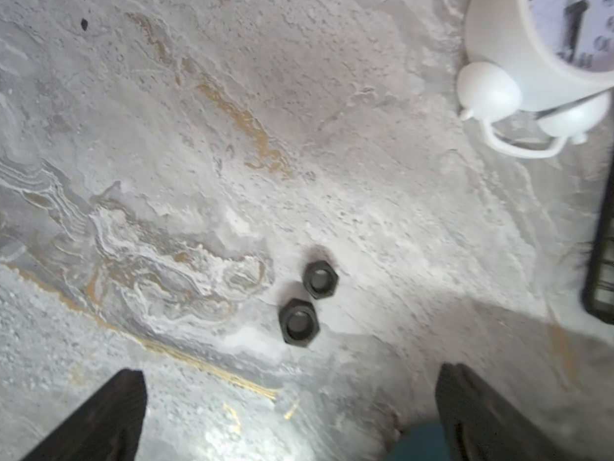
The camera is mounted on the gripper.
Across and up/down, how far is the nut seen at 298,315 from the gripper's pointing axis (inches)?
right 0.1 inches / down 2.1 inches
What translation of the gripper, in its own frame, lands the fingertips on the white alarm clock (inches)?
right 5.8 inches / up 3.3 inches / forward 5.2 inches
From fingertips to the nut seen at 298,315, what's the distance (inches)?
3.5 inches
